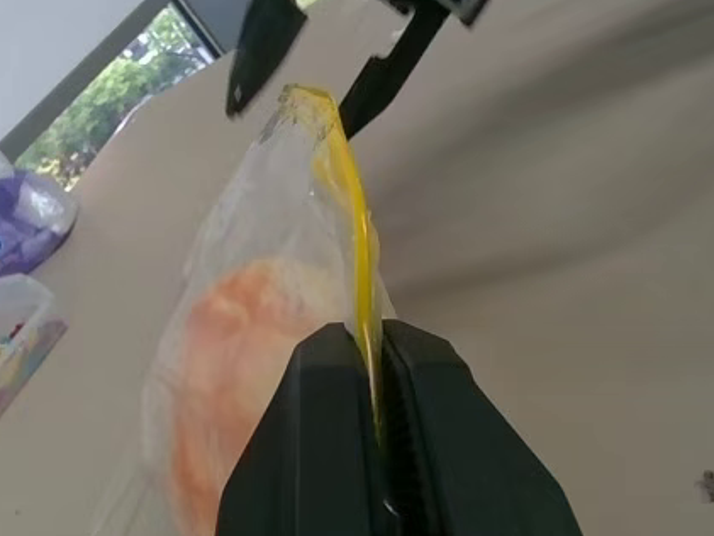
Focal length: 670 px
Of pixel <348, 389> and the bag at <251, 321>, the one sitting further away is the bag at <251, 321>.
For pixel <691, 207> versus pixel <126, 462>, closer to the camera is pixel <691, 207>.
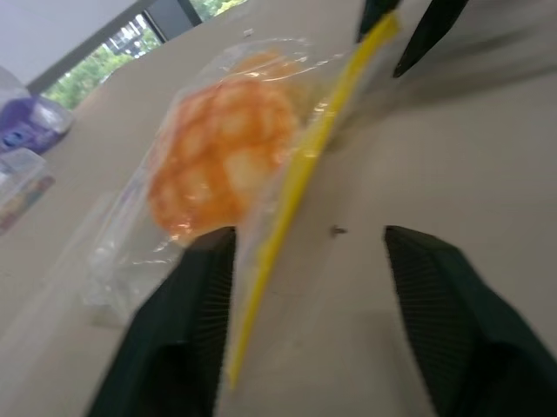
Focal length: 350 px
Of pixel <325, 178> and pixel <69, 52>, the one sitting further away is pixel <69, 52>.
For pixel <88, 103> versus pixel <428, 274>, closer to the camera is pixel <428, 274>.
